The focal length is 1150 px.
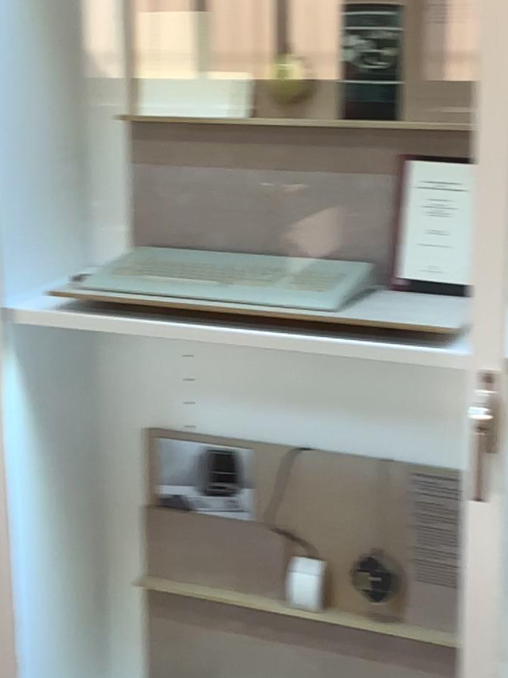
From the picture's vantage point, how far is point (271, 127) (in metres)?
2.05

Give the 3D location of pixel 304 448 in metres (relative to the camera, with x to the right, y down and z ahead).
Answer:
(0.10, 0.21, 2.23)

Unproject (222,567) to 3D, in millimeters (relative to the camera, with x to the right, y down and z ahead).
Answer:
(-62, 459, 2354)

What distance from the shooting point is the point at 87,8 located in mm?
2140

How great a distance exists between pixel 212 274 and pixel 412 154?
1.33ft

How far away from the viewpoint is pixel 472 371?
5.68 ft

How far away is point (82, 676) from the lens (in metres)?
2.52

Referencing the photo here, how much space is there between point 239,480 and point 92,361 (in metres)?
0.38

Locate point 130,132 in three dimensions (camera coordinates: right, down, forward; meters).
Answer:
(-0.24, -0.39, 2.19)

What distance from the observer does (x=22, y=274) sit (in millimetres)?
2105

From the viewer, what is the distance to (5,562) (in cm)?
214

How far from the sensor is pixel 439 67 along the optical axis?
1922mm

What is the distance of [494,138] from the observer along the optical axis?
1.80 m

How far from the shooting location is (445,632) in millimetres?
2146
